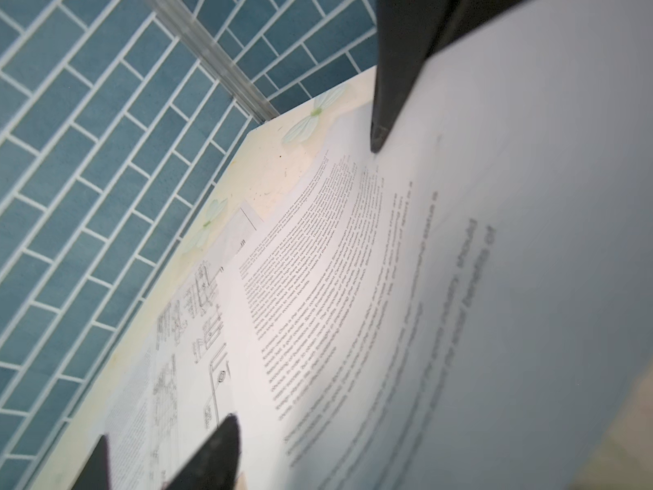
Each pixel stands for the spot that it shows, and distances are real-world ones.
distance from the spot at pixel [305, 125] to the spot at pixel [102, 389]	17.4 inches
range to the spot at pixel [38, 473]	16.5 inches
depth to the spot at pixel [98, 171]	18.2 inches
